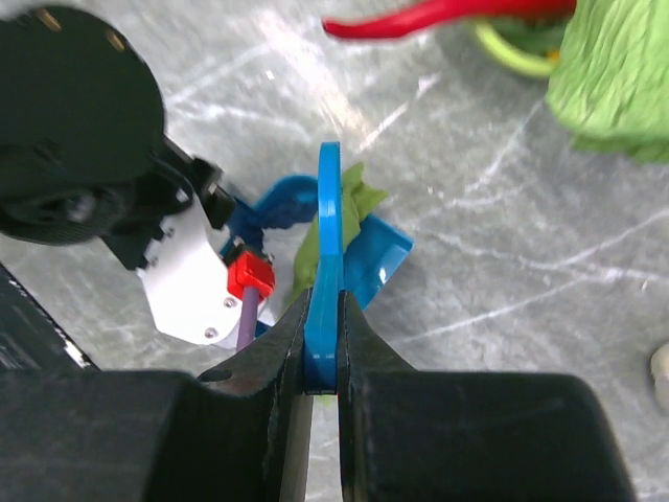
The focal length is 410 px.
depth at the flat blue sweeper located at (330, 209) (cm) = 16.4
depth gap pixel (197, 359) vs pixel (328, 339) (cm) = 30.5
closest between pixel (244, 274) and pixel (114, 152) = pixel (114, 152)
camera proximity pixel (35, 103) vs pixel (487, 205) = pixel (35, 103)
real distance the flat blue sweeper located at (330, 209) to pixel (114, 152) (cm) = 7.8
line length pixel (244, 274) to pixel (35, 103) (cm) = 9.8
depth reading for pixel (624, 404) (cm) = 37.4
